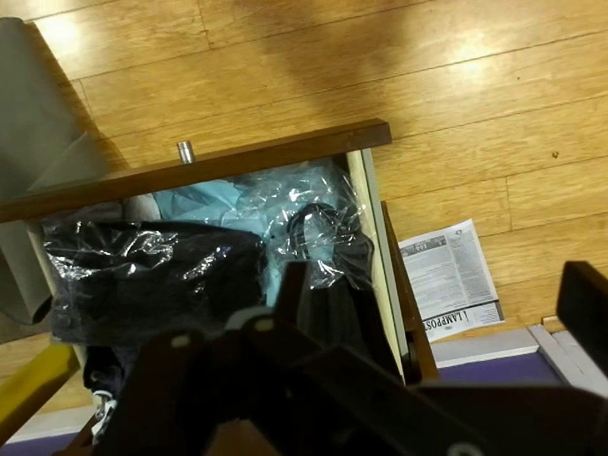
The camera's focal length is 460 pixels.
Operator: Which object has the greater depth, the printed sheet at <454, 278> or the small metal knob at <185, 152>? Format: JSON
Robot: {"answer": "printed sheet"}
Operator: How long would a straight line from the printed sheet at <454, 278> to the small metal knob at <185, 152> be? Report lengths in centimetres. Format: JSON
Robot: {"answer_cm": 88.2}
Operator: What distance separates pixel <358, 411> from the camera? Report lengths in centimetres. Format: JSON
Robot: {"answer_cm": 8.0}
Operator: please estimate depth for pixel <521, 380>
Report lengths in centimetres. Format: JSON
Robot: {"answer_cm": 101.4}
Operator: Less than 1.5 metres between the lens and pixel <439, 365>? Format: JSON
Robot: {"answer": true}
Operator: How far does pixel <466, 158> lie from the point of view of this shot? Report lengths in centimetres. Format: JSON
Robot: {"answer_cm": 106.0}
